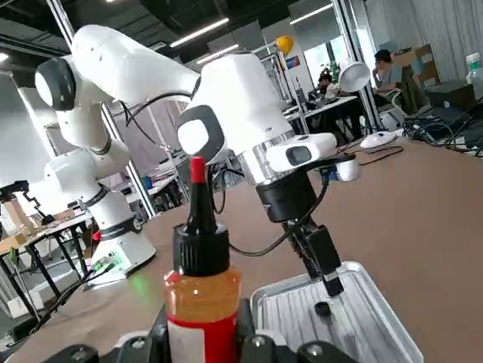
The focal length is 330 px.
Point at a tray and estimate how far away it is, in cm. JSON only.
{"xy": [363, 327], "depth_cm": 42.3}
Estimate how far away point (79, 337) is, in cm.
71.9
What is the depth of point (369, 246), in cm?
61.3
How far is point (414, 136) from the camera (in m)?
1.17
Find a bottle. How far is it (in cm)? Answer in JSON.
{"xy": [202, 290], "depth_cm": 11.5}
